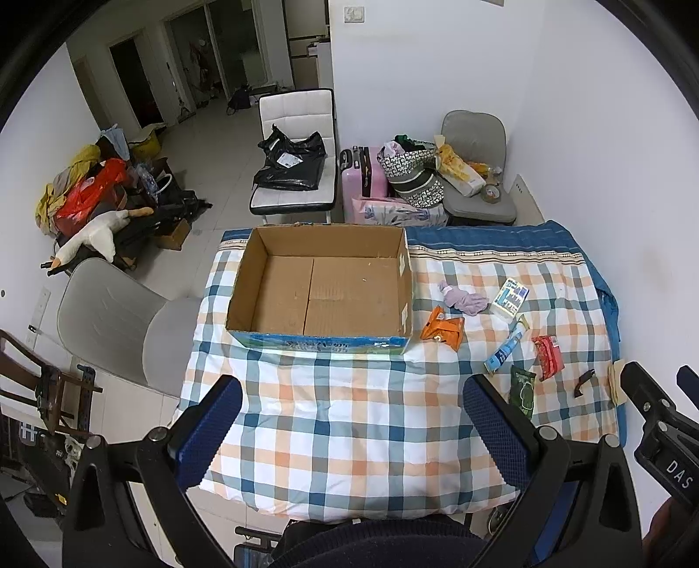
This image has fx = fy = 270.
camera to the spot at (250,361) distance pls 52.3 cm from the camera.
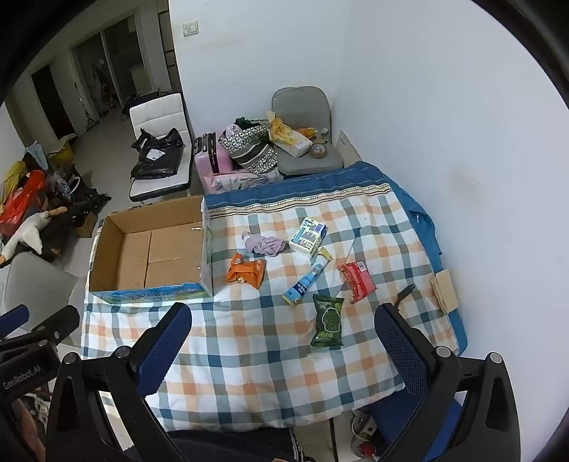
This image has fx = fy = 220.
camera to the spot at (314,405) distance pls 39.2 cm from the camera.
